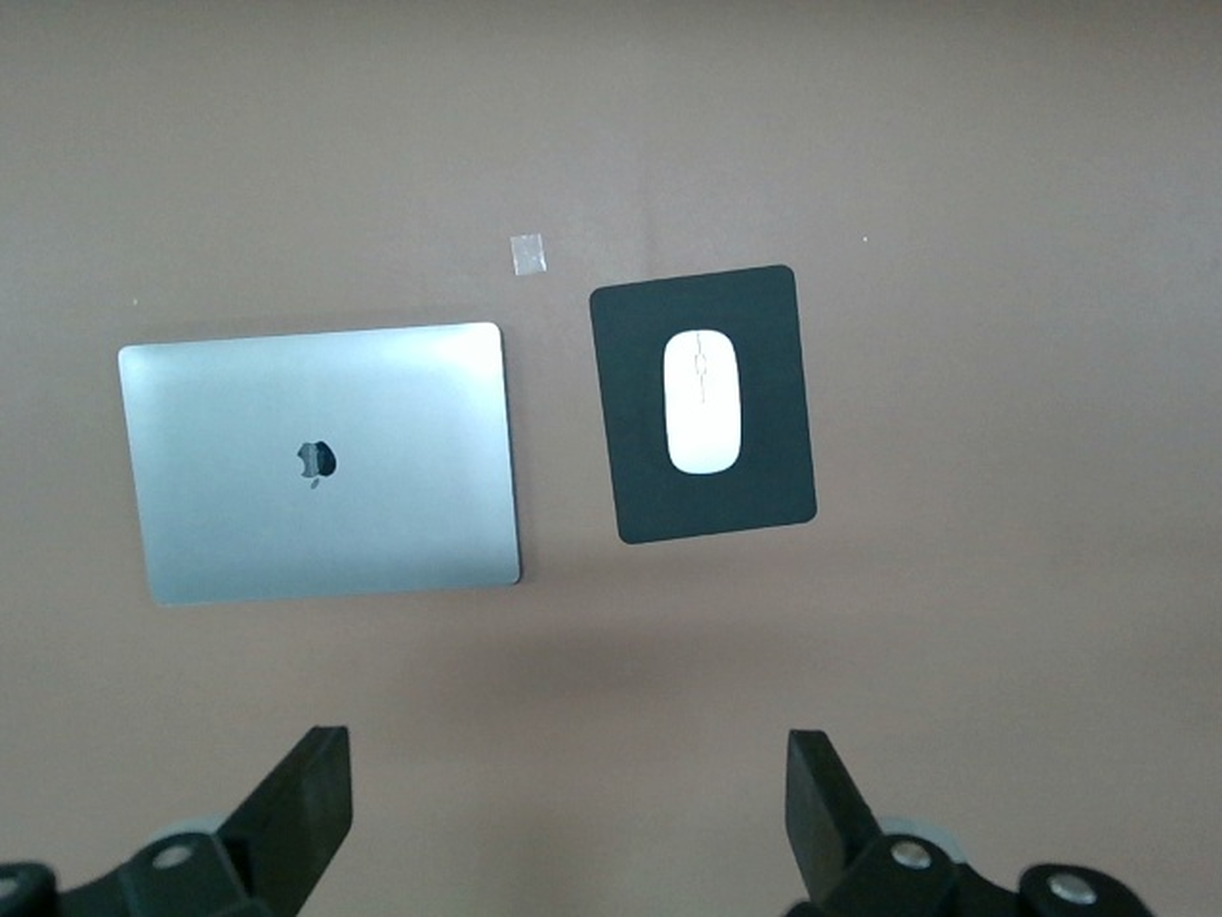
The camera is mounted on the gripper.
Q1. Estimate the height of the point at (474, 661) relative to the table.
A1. approximately 0.0 cm

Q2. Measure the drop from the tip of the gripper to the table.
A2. approximately 44.3 cm

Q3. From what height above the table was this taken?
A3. approximately 59.8 cm

